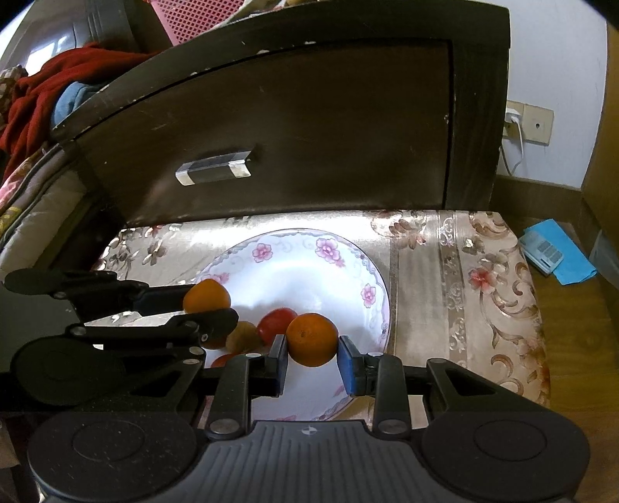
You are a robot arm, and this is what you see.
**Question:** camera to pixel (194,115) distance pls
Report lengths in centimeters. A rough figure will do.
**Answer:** It's about 23 cm away.

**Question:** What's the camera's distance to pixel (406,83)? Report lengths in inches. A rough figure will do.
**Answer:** The camera is 7 in from pixel (406,83).

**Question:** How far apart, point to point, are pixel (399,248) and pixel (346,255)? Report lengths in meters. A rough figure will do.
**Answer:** Approximately 0.06 m.

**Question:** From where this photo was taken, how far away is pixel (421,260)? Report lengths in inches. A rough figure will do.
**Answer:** About 9 in.

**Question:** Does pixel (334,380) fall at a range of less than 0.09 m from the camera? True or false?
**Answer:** false

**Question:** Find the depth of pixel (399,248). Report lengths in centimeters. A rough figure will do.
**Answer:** Its depth is about 25 cm.

